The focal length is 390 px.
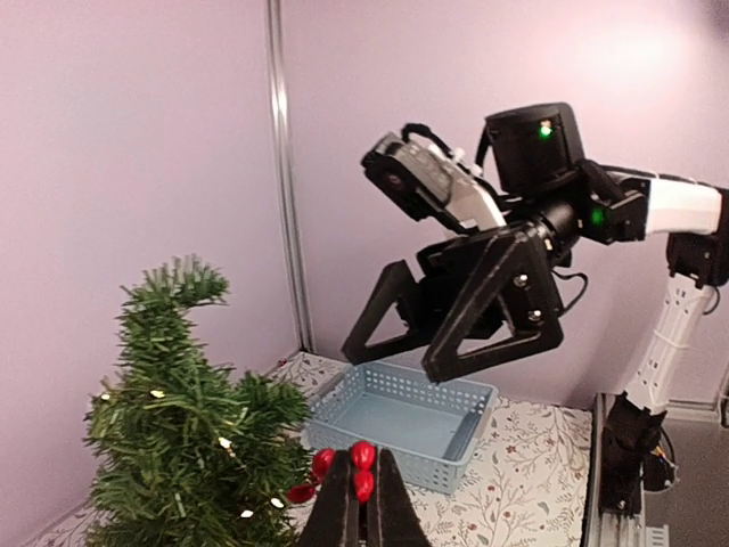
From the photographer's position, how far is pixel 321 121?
0.821m

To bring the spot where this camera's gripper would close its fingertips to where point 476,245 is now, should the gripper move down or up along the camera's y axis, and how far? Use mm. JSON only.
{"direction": "up", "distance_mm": 65}

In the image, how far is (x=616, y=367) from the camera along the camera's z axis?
2.138ft

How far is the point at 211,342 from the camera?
0.759m

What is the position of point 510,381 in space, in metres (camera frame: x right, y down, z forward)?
(0.328, 0.247, 0.783)

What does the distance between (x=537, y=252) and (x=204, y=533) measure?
0.864 feet

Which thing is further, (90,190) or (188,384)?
(90,190)

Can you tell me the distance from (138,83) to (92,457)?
656 millimetres

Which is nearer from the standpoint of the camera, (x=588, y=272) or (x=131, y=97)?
(x=131, y=97)

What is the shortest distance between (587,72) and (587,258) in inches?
13.14

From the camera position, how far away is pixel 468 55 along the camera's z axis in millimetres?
624

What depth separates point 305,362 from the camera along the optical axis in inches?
36.38

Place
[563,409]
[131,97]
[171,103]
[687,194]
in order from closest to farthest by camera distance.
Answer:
[687,194], [131,97], [171,103], [563,409]

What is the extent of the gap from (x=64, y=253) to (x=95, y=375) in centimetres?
20.9

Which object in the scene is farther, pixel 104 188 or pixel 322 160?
pixel 322 160

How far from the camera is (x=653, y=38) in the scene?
44.6 centimetres

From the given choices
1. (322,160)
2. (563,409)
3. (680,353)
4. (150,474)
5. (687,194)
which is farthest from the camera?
(322,160)

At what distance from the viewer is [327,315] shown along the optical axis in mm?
985

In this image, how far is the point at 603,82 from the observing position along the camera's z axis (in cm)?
52.2

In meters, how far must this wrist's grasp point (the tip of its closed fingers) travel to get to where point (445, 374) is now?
0.084

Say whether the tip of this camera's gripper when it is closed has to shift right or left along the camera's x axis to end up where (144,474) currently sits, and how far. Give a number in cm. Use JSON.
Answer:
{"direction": "left", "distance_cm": 12.4}

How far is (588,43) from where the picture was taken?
1.673ft

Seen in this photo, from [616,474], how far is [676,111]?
60.8 centimetres

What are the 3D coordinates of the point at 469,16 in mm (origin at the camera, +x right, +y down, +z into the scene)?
(201, -464, 594)

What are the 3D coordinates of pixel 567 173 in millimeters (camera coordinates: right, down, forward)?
(151, -69, 250)

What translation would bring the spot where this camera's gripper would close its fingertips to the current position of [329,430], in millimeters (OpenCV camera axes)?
(-50, 208, 492)

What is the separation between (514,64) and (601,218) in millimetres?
469
